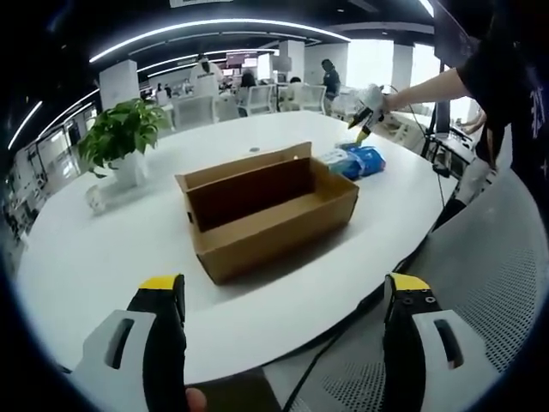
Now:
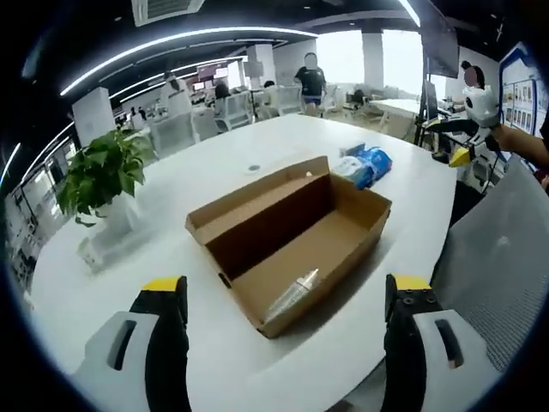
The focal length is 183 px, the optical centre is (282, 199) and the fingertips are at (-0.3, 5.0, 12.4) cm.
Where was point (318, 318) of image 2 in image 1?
[268, 275]
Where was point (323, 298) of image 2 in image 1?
[273, 256]
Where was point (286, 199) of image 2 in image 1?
[264, 170]
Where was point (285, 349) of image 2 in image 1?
[227, 297]
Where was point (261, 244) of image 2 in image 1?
[235, 205]
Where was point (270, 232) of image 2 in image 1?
[245, 196]
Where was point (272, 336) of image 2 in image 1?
[218, 282]
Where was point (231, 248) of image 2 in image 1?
[207, 201]
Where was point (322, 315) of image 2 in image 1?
[271, 274]
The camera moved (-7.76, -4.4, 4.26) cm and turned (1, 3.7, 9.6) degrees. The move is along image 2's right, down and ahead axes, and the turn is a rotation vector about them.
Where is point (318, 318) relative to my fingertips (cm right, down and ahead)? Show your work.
Match in image 1: (268, 275)
Lens distortion: too large to triangulate
Depth by eye ≈ 22.7 cm
Right of the camera ≈ 5.4 cm
Down from the camera ≈ 17.9 cm
From the fingertips = (right, down, depth) − fingertips = (5.4, 17.9, 22.7) − (-0.3, 5.0, 12.4) = (5.7, 12.9, 10.3) cm
Between the fingers? no
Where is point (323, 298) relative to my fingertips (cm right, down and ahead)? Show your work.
Match in image 1: (273, 256)
Lens distortion: too large to triangulate
Depth by eye ≈ 24.6 cm
Right of the camera ≈ 6.4 cm
Down from the camera ≈ 15.2 cm
From the fingertips = (right, down, depth) − fingertips = (6.4, 15.2, 24.6) − (-0.3, 5.0, 12.4) = (6.7, 10.2, 12.2) cm
Between the fingers? no
